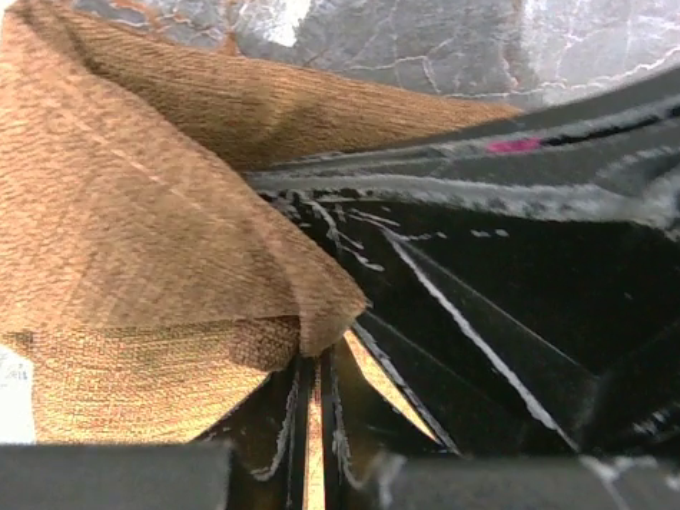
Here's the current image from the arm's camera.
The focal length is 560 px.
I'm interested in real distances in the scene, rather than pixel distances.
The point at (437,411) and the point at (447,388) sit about 5 mm from each other.
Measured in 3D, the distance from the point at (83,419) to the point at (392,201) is 94 mm.
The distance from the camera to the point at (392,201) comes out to 93 mm.
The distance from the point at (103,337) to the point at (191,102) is 54 mm.
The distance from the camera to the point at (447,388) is 106 mm.
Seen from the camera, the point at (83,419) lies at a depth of 131 mm.
